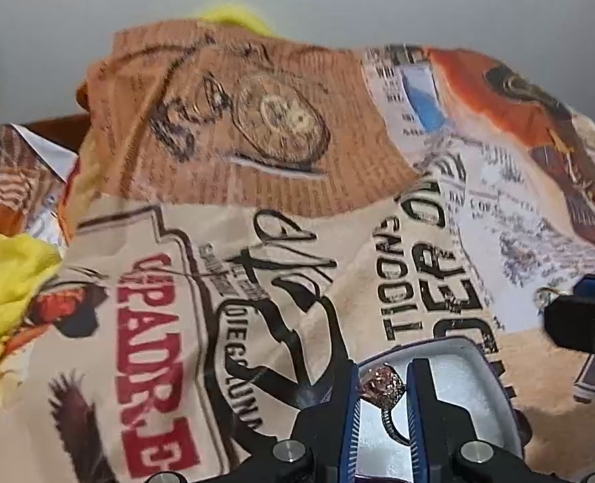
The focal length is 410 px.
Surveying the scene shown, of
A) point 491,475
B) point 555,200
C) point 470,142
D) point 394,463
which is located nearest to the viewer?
point 491,475

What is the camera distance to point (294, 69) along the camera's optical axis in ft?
1.848

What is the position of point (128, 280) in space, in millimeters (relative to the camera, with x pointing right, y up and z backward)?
(-110, -23, -249)

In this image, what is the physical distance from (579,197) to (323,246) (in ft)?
1.070

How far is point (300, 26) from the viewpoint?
1168 mm

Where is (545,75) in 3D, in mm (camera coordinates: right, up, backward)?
(948, 692, -1325)

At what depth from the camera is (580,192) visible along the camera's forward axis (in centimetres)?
41.9

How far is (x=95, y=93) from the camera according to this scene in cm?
40.4

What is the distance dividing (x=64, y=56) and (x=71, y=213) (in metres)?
1.001

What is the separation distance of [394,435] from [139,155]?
1.118 ft

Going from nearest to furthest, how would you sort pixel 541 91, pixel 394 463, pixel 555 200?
pixel 394 463 < pixel 555 200 < pixel 541 91

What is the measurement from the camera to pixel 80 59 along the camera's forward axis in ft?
3.638

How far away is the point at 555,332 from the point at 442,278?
15.3cm

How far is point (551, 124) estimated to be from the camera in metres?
0.509

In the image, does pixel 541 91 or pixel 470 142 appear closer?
pixel 470 142

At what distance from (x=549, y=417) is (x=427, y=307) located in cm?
10.2

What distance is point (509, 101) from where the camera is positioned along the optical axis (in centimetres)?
55.0

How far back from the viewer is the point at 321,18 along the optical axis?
1154 mm

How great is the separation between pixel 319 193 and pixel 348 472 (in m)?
0.375

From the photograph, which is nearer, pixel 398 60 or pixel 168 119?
pixel 168 119

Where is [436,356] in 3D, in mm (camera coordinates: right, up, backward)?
(70, -59, -195)

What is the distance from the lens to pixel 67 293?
224mm

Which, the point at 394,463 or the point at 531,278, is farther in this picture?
the point at 531,278
